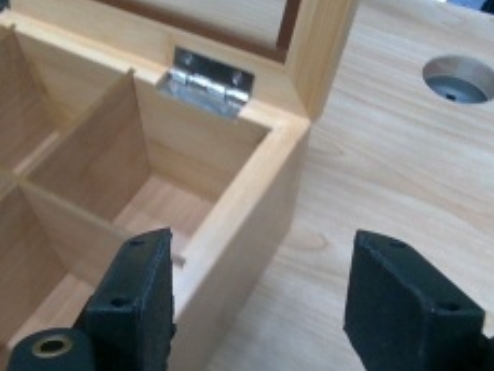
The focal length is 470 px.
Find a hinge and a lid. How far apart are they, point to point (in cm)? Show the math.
Hinge: at (203, 80), depth ~ 19.6 cm
Lid: at (154, 29), depth ~ 19.9 cm
Offset across the image ~ 3.1 cm
Depth offset = 19.9 - 19.6 = 0.3 cm
Straight-line distance = sqrt(offset across the image**2 + depth offset**2) = sqrt(3.1**2 + 0.3**2) = 3.1 cm
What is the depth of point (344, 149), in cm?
27.4
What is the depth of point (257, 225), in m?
0.177
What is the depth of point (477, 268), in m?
0.229
